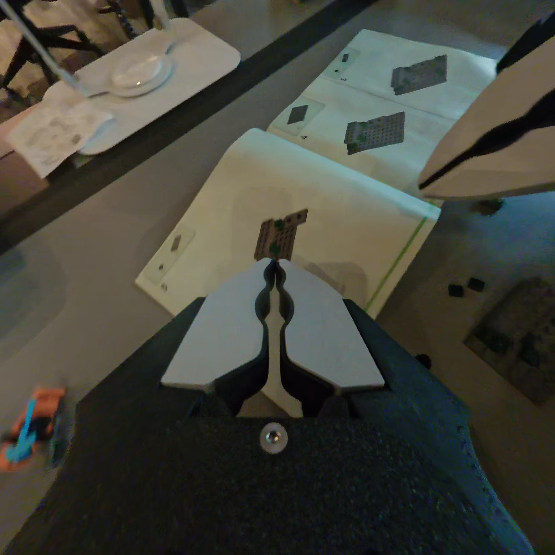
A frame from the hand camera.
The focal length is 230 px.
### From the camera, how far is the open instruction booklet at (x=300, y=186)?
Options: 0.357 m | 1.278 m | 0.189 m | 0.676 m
0.189 m

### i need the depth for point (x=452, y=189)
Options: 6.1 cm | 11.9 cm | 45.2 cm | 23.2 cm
11.9 cm

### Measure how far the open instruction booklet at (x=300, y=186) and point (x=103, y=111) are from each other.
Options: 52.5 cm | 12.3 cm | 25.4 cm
25.4 cm

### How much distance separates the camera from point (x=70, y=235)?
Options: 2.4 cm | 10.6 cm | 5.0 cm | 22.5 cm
22.5 cm

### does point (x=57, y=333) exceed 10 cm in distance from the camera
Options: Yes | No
Yes

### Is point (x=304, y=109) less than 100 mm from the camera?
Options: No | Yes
No

